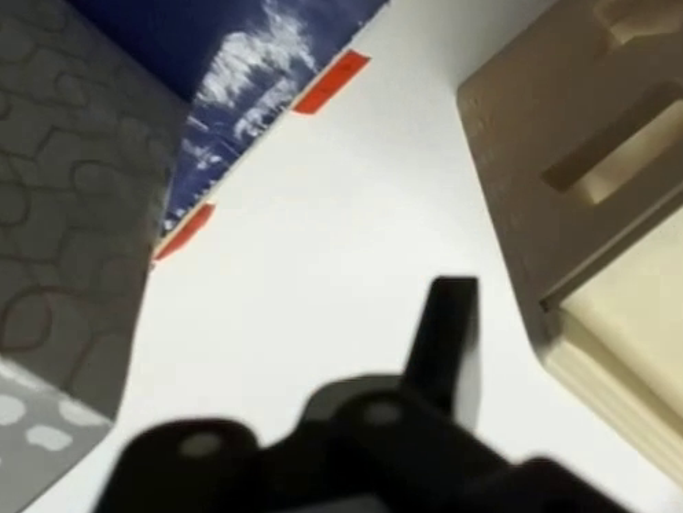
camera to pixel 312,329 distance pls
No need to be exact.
about 386 mm
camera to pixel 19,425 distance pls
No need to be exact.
about 170 mm
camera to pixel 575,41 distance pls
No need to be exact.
about 285 mm
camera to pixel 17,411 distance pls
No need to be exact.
about 169 mm
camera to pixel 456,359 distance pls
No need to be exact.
about 131 mm
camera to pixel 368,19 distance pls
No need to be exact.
about 268 mm
